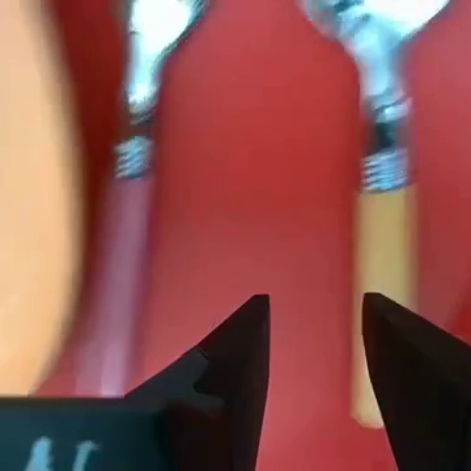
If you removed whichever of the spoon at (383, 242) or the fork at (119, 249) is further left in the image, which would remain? the spoon
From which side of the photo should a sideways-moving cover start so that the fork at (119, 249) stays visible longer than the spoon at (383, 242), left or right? right
